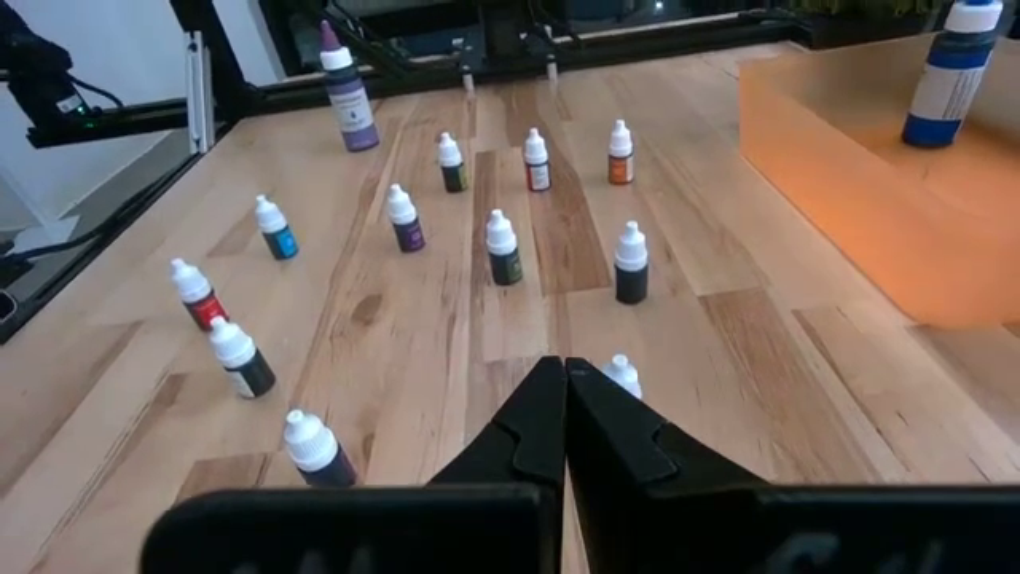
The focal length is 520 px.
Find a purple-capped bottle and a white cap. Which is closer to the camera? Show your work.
Purple-capped bottle: at (348, 98), depth ≈ 51.2 cm
White cap: at (309, 439), depth ≈ 20.2 cm
Compare the depths: 20.2 < 51.2
Closer: white cap
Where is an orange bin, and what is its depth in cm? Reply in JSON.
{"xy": [915, 208], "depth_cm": 23.7}
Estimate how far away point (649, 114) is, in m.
0.526
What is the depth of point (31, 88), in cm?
61.5
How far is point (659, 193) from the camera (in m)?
0.393
